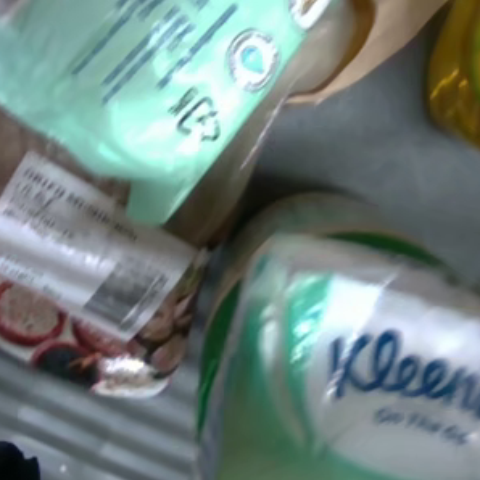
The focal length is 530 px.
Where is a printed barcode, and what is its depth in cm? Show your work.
Position in the image: (134, 284)
Edge pixels: (106, 277), (144, 305)
Apparent size = sqrt((144 - 106)**2 + (305 - 277)**2) = 47 px
Real size ~ 1.3 cm
Depth = focal length * real size / apparent size = 530 * 1.3 / 47 = 14.7 cm
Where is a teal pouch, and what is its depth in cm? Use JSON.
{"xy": [134, 76], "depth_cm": 10.8}
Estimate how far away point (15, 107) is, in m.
0.11
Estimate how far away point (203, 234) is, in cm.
14.3
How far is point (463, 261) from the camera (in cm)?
18.1
